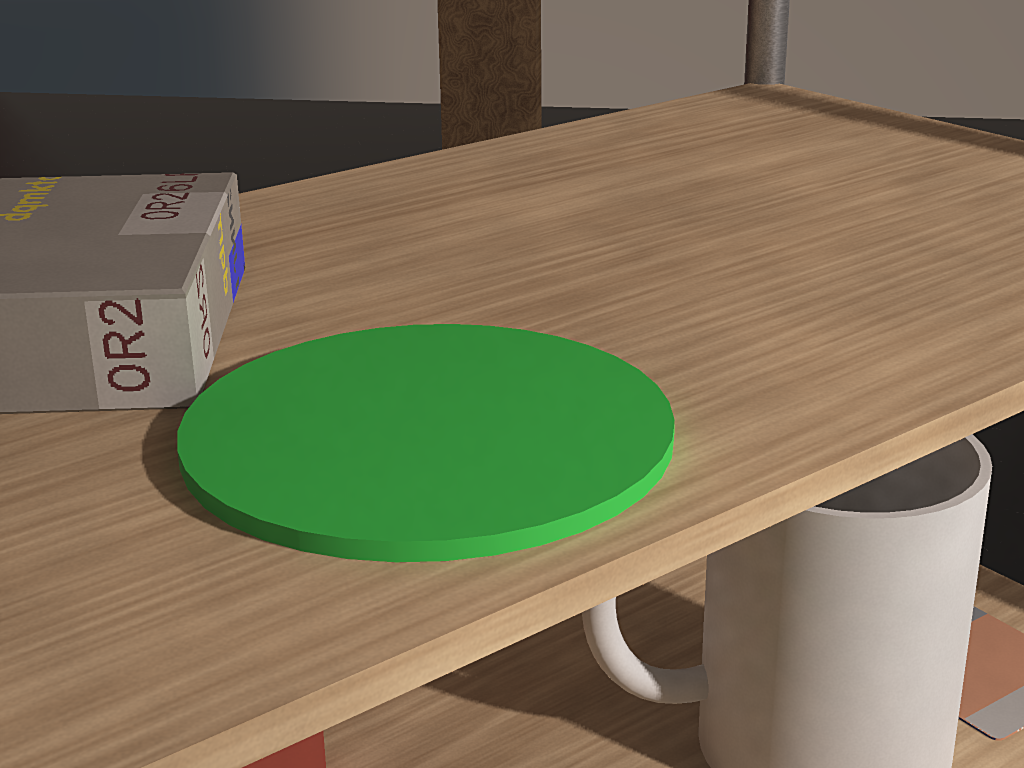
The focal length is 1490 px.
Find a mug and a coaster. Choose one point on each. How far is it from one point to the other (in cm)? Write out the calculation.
Mug: pixel (834, 627), depth ≈ 39.5 cm
Coaster: pixel (425, 442), depth ≈ 28.3 cm
Gap across the image ≈ 11.5 cm
Depth gap = 39.5 − 28.3 = 11.2 cm
Total distance = √(gap across the image² + depth gap²) = √(11.5² + 11.2²) = 16.1 cm
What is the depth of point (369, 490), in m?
0.265
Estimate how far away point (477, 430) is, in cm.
28.7
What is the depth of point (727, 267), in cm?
38.0
